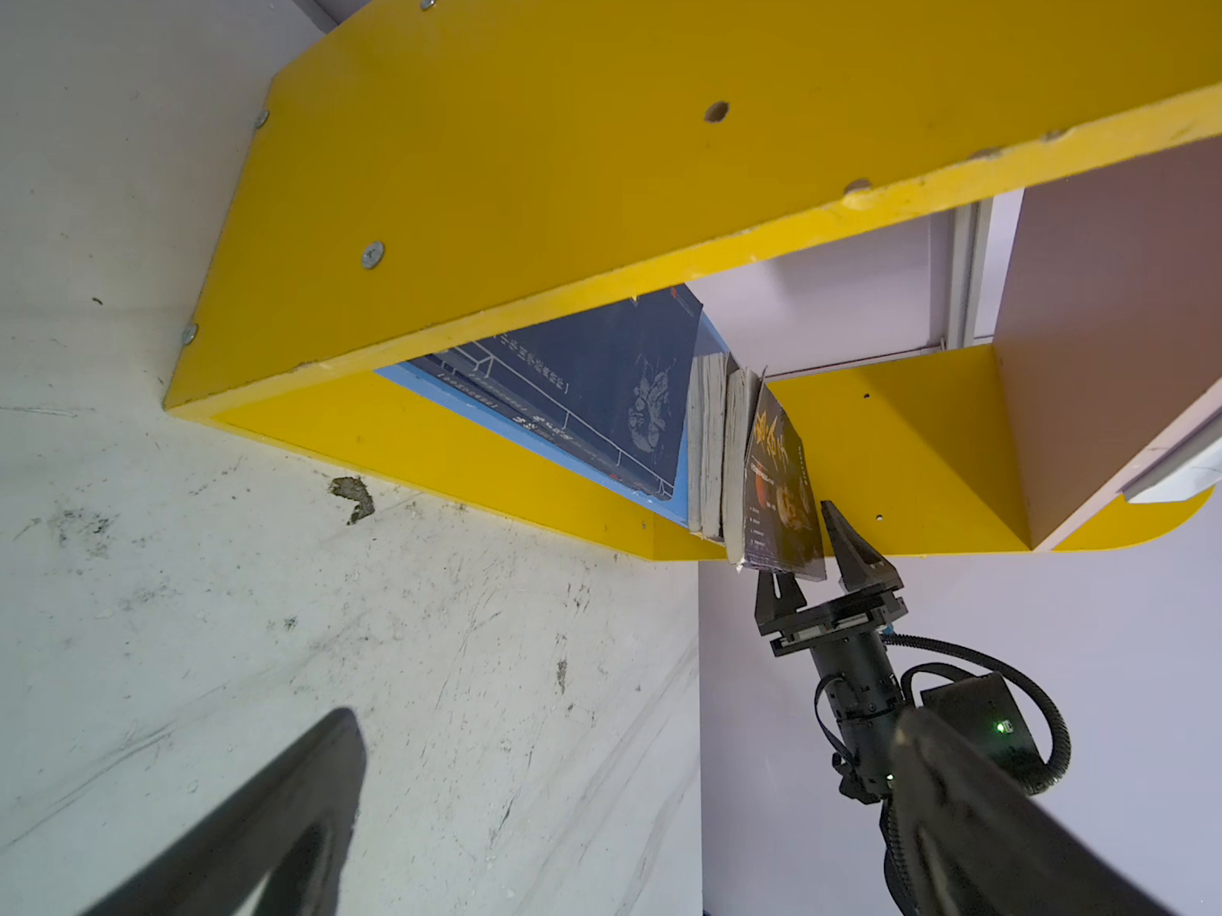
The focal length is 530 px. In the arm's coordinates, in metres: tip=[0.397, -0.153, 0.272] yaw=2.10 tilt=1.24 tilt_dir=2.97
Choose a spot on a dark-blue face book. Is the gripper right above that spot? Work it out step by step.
Dark-blue face book: pixel (779, 480)
Going straight down, the gripper lands at: (53, 691)
Gap right in the image: about 0.348 m
Gap up in the image: about 0.135 m
Image right, in the arm's axes = (cos(yaw), sin(yaw)) = (cos(2.10), sin(2.10)) = (-0.505, 0.863)
Image up, in the arm's axes = (-sin(yaw), cos(yaw)) = (-0.863, -0.505)
Move = gap right * image right + gap up * image up = 0.348 * (-0.505, 0.863) + 0.135 * (-0.863, -0.505) = (-0.292, 0.232) m
Target = tip + move = (0.397, -0.153) + (-0.292, 0.232) = (0.105, 0.079) m
Length of the move = sqrt((-0.292)^2 + 0.232^2) = 0.373 m
Lined up (within 0.02 m)? 0.373 >= 0.02, so no
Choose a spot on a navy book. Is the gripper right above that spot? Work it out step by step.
Navy book: pixel (595, 385)
Going straight down, the gripper lands at: (53, 691)
Gap right in the image: about 0.105 m
Gap up in the image: about 0.126 m
Image right, in the arm's axes = (cos(yaw), sin(yaw)) = (cos(2.10), sin(2.10)) = (-0.505, 0.863)
Image up, in the arm's axes = (-sin(yaw), cos(yaw)) = (-0.863, -0.505)
Move = gap right * image right + gap up * image up = 0.105 * (-0.505, 0.863) + 0.126 * (-0.863, -0.505) = (-0.162, 0.027) m
Target = tip + move = (0.397, -0.153) + (-0.162, 0.027) = (0.235, -0.126) m
Length of the move = sqrt((-0.162)^2 + 0.027^2) = 0.164 m
Lined up (within 0.02 m)? 0.164 >= 0.02, so no
